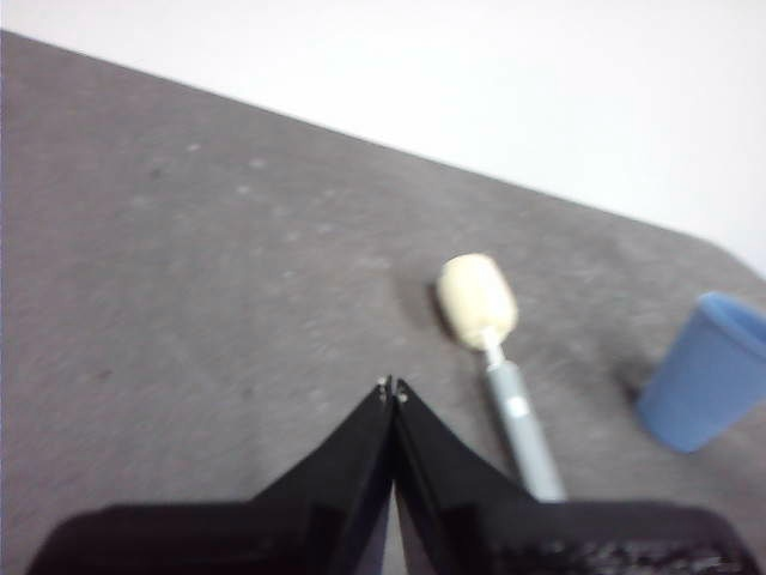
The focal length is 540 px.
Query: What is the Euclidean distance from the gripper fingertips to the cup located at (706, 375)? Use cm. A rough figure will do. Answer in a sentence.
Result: The gap between the jaw tips and the cup located at (706, 375) is about 35 cm.
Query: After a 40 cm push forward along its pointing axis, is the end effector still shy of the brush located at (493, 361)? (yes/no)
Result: no
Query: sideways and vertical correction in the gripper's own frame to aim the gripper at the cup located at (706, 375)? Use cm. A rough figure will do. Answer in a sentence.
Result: To line the gripper up with the cup located at (706, 375) in its own frame, it should move 23 cm right and 13 cm down.
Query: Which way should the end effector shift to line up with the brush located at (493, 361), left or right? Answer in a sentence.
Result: Relative to my fingers, the brush located at (493, 361) is on my right.
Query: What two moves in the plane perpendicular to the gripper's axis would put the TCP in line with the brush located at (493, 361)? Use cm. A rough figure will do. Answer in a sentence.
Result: In gripper coordinates, pointing the fingers straight at the brush located at (493, 361) calls for a shift of 8 cm right and 12 cm down.
